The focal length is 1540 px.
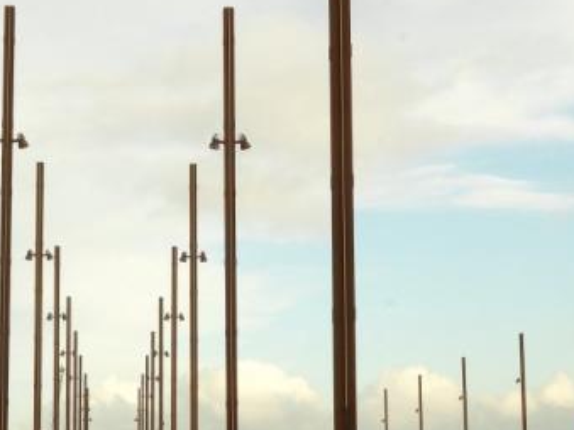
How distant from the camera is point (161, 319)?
79663mm

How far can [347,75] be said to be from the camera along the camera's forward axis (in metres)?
24.0

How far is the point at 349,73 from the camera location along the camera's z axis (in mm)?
24045

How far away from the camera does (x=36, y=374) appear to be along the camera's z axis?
2141 inches

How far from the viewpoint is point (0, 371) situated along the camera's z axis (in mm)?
47927

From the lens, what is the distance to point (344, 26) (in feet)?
78.9

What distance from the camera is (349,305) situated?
23.2 meters

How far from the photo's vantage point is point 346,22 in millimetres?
24070
